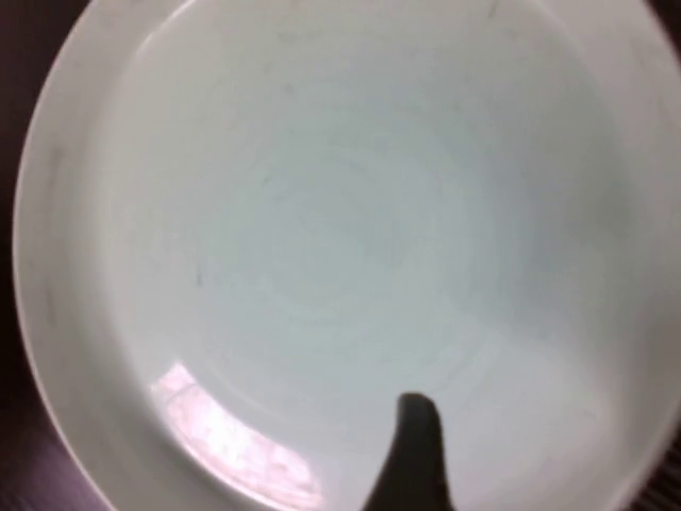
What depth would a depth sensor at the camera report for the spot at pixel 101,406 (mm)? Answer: 227 mm
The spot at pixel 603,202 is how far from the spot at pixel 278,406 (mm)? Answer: 110 mm
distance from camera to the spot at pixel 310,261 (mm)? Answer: 197 mm
